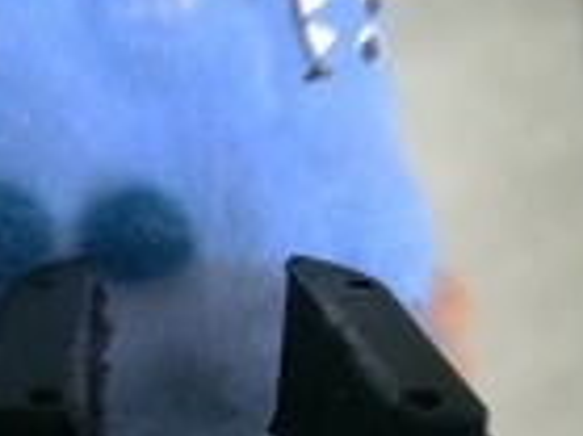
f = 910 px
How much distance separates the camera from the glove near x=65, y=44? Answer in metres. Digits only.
0.105

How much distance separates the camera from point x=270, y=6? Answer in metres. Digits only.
0.122

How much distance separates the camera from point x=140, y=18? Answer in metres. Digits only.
0.110

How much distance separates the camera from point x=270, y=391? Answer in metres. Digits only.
0.098

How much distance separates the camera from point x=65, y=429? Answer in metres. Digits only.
0.068

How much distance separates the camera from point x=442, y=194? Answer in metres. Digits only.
0.164

